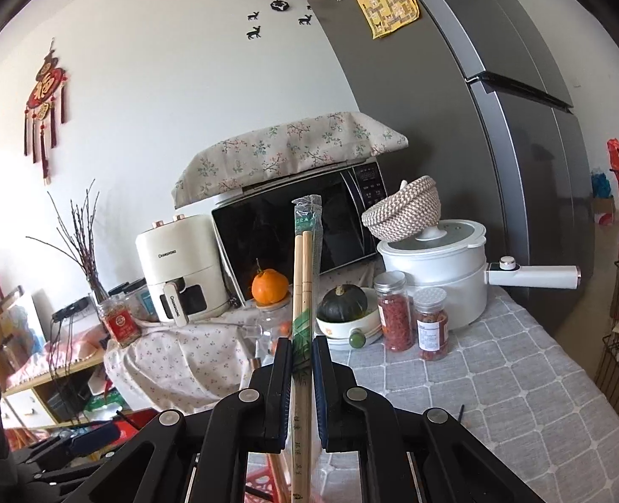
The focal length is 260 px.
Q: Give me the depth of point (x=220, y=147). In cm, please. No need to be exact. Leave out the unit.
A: 55
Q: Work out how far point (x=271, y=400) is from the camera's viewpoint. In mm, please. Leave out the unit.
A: 76
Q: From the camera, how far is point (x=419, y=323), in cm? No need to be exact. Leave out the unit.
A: 39
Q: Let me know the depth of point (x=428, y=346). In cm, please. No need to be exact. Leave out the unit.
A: 38
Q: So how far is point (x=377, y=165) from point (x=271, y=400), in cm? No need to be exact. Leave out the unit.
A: 67
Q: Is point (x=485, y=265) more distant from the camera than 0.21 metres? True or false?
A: true
